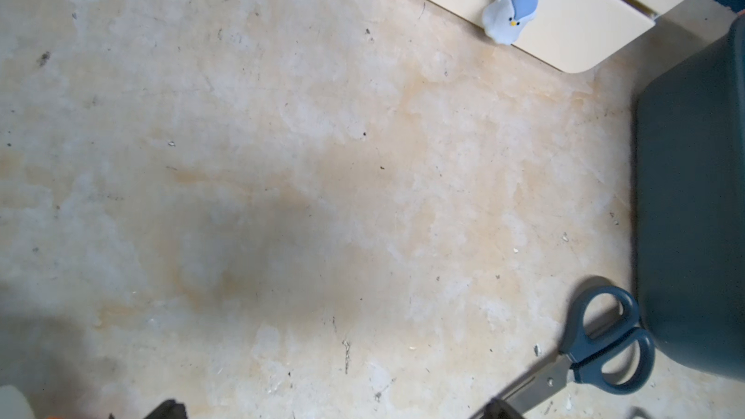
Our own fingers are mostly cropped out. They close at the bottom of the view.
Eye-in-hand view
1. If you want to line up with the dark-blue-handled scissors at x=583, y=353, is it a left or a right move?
right
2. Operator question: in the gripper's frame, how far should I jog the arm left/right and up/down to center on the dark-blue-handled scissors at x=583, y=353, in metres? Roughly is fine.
right: 0.16 m / down: 0.06 m
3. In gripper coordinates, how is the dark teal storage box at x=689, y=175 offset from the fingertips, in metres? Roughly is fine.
right: 0.23 m / up: 0.03 m / forward: 0.14 m
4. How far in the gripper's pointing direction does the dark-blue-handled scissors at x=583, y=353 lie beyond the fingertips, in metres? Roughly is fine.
0.09 m
